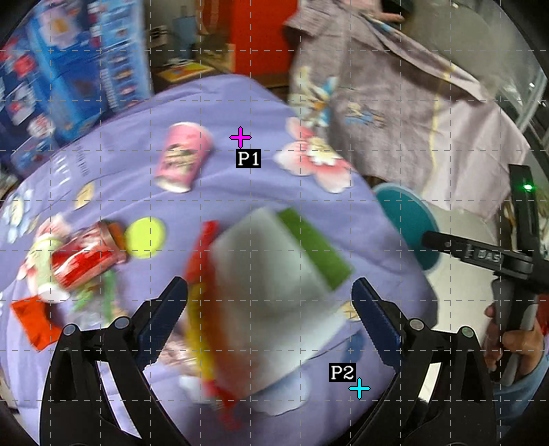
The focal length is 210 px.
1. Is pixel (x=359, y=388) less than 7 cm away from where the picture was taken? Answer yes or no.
No
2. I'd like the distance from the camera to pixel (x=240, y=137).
34.4 cm
